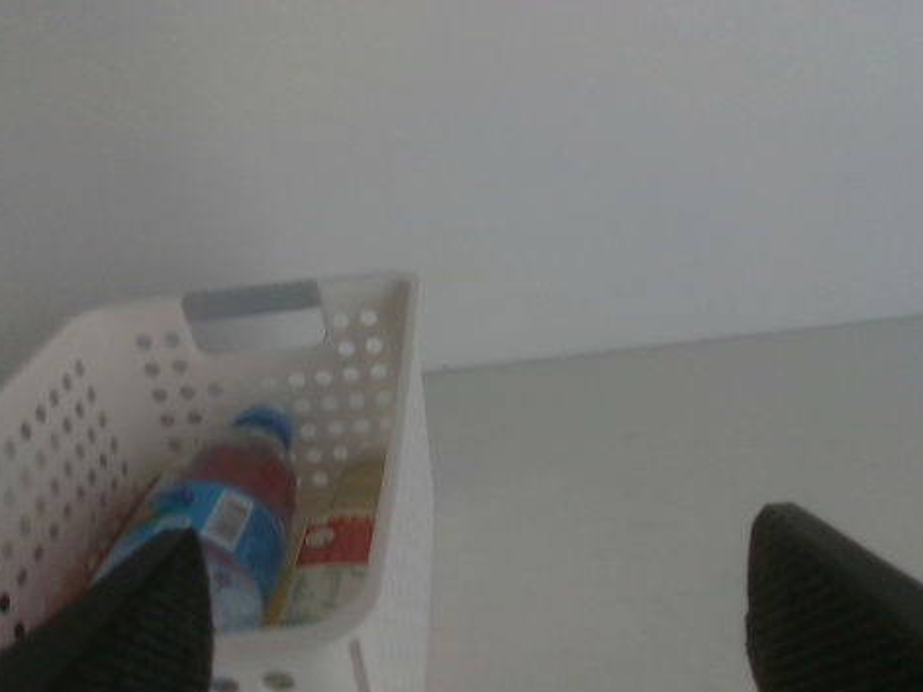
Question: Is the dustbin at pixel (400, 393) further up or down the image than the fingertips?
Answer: up

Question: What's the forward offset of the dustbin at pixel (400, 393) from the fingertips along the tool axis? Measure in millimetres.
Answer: 239 millimetres

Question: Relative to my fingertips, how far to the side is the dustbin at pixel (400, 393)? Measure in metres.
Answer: left 0.028 metres

